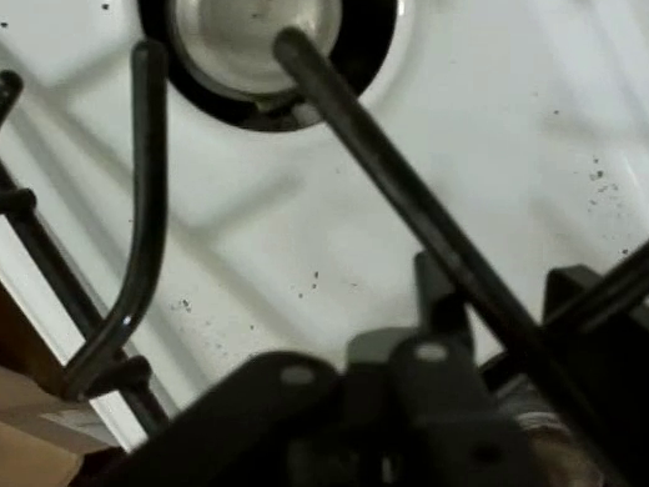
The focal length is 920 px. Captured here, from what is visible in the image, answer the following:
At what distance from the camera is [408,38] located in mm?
369

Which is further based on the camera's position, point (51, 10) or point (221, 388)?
point (51, 10)

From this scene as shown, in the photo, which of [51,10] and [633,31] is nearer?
[51,10]

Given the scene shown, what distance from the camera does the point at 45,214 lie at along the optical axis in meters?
0.33

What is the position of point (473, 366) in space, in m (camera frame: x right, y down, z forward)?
(0.021, 0.017, 0.127)

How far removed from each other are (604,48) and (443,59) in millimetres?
74

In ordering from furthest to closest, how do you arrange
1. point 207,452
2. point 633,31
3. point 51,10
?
1. point 633,31
2. point 51,10
3. point 207,452

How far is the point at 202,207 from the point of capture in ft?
1.16

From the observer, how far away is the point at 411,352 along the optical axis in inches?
5.10

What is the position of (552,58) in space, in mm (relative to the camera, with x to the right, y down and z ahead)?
(98, -80, 392)

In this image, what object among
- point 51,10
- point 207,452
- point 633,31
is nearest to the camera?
point 207,452

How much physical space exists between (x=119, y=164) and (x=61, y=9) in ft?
0.19

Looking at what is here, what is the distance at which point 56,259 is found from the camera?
32.1cm

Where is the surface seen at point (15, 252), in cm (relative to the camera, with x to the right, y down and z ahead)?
(-10.5, 0.3, 31.2)

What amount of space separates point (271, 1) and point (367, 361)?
0.22m

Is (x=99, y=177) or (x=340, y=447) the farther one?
(x=99, y=177)

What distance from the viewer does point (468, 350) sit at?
131 millimetres

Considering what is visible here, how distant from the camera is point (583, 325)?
148mm

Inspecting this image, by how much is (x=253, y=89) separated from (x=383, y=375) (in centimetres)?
22.0

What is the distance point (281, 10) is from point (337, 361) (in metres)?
0.14

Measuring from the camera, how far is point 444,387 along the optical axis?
0.12m

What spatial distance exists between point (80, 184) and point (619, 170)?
0.770 ft

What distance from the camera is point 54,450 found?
43.9 cm
